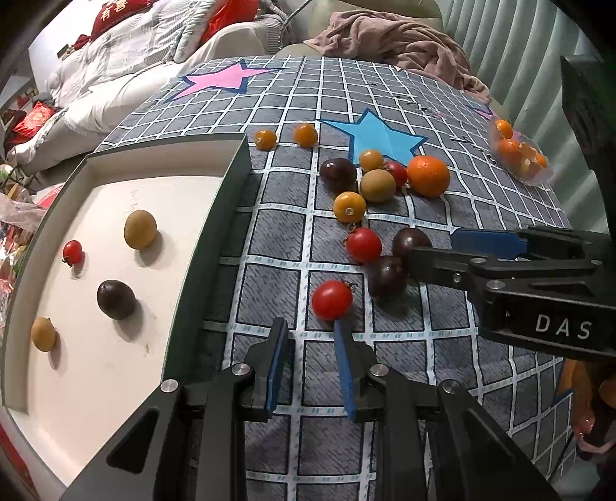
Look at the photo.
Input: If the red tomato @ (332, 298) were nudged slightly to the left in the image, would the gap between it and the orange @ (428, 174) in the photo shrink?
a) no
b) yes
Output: a) no
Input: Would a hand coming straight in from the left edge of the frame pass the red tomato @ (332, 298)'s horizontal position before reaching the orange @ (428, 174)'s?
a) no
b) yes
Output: b) yes
